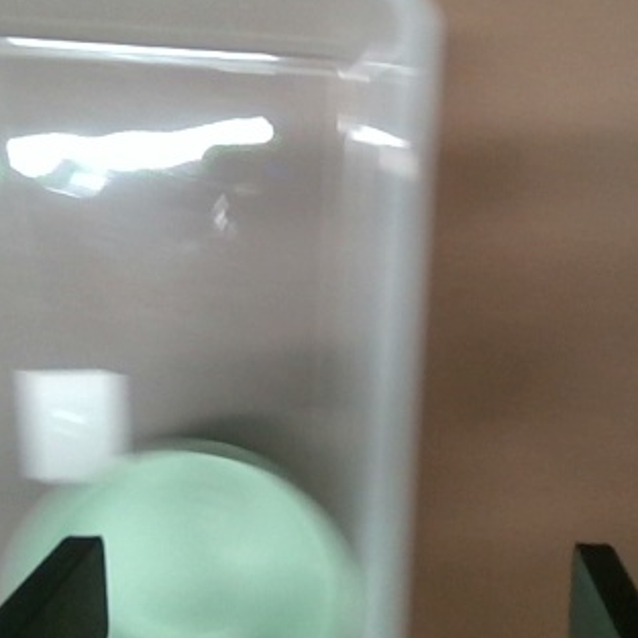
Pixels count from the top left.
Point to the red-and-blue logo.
not visible
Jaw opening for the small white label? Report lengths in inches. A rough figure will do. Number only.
2
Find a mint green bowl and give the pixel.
(192, 604)
